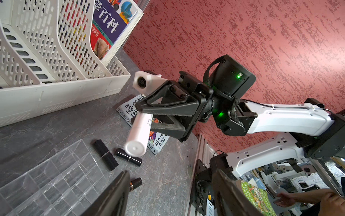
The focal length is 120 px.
(1) With 1 centimetre more along my pointing direction, would I still be short of the white lipstick at (139, 134)? (Y/N)
Solution: Y
(2) To aim the TCP right at the white lipstick at (139, 134), is that up or down in the image? Tell me briefly.
Solution: Up in the wrist-cam view.
(3) what sideways move puts the gripper in line with the white lipstick at (139, 134) (cm)? Tell me briefly.
Solution: It comes to 2.9 centimetres left.
